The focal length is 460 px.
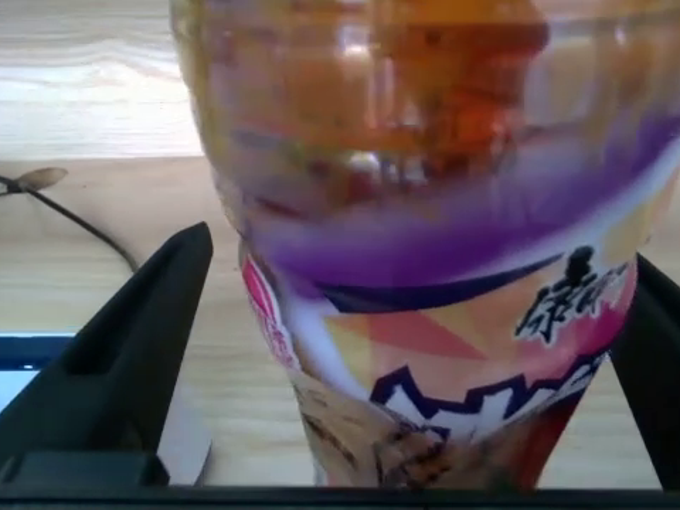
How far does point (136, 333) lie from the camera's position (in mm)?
86

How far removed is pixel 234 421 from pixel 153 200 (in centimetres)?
22.9

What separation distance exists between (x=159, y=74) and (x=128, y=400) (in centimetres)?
37.3

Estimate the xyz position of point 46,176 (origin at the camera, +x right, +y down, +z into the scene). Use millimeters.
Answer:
(-267, -72, 432)

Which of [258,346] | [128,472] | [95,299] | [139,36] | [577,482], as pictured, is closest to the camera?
[128,472]

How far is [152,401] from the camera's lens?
0.088 meters

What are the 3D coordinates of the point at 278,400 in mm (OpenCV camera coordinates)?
(-27, 66, 211)

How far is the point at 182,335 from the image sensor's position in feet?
0.337

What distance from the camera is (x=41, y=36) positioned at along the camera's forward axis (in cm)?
38.2

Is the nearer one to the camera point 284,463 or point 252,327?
point 284,463

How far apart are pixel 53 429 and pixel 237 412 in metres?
0.148

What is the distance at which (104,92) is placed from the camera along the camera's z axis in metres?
0.405

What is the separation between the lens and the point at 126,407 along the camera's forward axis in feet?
0.256

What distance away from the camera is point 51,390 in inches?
2.88

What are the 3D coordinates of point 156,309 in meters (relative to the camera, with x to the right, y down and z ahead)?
(-0.036, 0.011, 0.092)

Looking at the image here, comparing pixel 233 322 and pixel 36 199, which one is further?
pixel 36 199

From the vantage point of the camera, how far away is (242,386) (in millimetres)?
220

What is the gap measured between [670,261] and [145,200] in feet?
1.207

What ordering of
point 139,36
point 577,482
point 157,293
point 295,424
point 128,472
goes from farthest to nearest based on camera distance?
point 139,36, point 295,424, point 577,482, point 157,293, point 128,472

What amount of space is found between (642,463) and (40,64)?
19.38 inches

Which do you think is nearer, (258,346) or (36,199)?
(258,346)

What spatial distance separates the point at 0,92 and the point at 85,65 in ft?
0.300

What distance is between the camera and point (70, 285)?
0.965 ft
